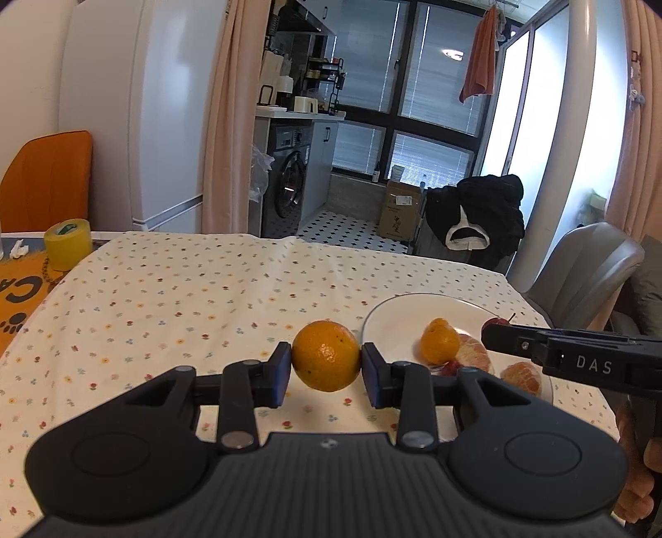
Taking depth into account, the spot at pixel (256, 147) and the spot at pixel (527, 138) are 150.4 centimetres apart.
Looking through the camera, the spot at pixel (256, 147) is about 145.4 centimetres away.
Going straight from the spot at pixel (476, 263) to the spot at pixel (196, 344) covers 115.6 centimetres.
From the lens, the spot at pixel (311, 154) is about 209.3 centimetres away.
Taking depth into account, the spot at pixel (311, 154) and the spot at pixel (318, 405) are 209.8 centimetres apart.
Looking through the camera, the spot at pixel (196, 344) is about 27.2 centimetres away.
